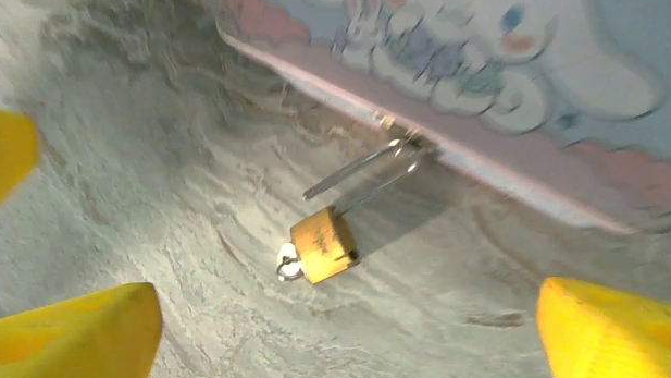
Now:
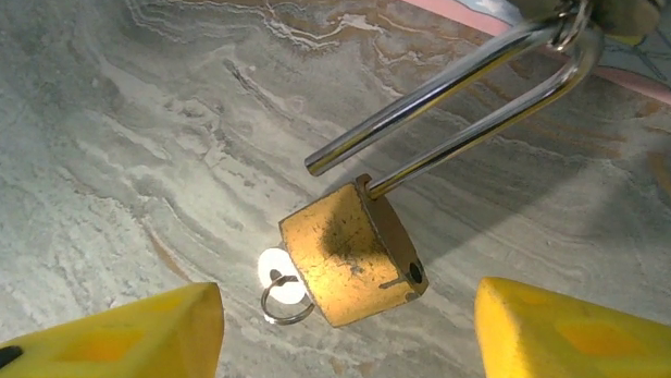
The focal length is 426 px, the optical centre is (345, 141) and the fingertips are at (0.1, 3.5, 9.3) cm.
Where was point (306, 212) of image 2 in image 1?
[303, 222]
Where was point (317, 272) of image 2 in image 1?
[306, 252]
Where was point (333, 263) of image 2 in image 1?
[314, 247]
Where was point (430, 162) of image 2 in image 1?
[359, 199]
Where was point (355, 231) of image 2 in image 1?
[325, 231]
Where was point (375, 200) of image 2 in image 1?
[337, 218]
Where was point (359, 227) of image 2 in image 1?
[328, 229]
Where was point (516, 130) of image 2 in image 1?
[410, 189]
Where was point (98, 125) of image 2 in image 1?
[198, 173]
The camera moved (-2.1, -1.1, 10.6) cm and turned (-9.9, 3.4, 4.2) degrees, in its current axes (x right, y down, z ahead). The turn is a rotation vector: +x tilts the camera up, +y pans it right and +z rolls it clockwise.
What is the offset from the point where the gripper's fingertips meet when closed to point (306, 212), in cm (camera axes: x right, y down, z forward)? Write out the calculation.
In image 1: (303, 222)
Lens distortion: small
With the camera's turn undone = (303, 222) rotated by (9.9, -3.4, -4.2) degrees = (282, 152)
Parallax in y = 152 − 212 = -60 px
Pixels from centre = 152 − 141 = 11 px
Depth = (focal length × move down − pixels from centre × move ahead) / parallax = (426 × (-1.1) − 11 × 10.6) / (-60) = (-468.6 − 116.6) / (-60) = -585.2 / (-60) = 9.8 cm
Right of the camera = (x − centre x) × depth / focal length = (306 − 345) × 9.8 / 426 = -0.9 cm
Down from the camera = (y − centre y) × depth / focal length = (212 − 141) × 9.8 / 426 = 1.6 cm
Offset = (right, down, depth) − fingertips = (-0.9, 1.6, 9.8) − (0.1, 3.5, 9.3) = (-1.0, -1.9, 0.5) cm
Between the fingers? maybe
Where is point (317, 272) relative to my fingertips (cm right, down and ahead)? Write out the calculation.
In image 1: (306, 252)
Lens distortion: small
With the camera's turn undone = (306, 252) rotated by (9.9, -3.4, -4.2) degrees = (287, 180)
Parallax in y = 180 − 272 = -92 px
Pixels from centre = 180 − 141 = 39 px
Depth = (focal length × move down − pixels from centre × move ahead) / parallax = (426 × (-1.1) − 39 × 10.6) / (-92) = (-468.6 − 413.4) / (-92) = -882 / (-92) = 9.6 cm
Right of the camera = (x − centre x) × depth / focal length = (317 − 345) × 9.6 / 426 = -0.6 cm
Down from the camera = (y − centre y) × depth / focal length = (272 − 141) × 9.6 / 426 = 3.0 cm
Offset = (right, down, depth) − fingertips = (-0.6, 3.0, 9.6) − (0.1, 3.5, 9.3) = (-0.7, -0.5, 0.3) cm
Between the fingers? yes
